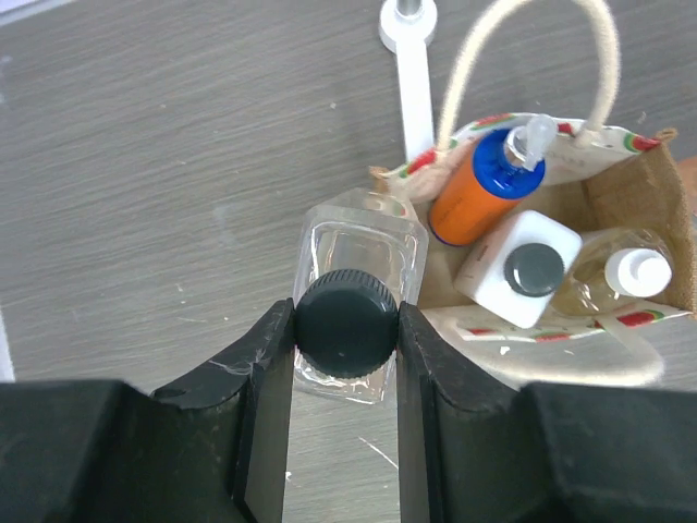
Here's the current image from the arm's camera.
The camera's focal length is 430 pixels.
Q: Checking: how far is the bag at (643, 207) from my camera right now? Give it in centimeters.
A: 33.9 centimetres.
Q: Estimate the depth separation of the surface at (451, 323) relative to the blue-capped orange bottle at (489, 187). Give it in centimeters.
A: 5.7 centimetres.
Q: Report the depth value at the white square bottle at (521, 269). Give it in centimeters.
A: 27.3 centimetres.
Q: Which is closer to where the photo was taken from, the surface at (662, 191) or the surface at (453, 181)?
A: The surface at (662, 191).
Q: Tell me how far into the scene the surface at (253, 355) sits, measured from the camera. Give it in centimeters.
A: 9.5 centimetres.
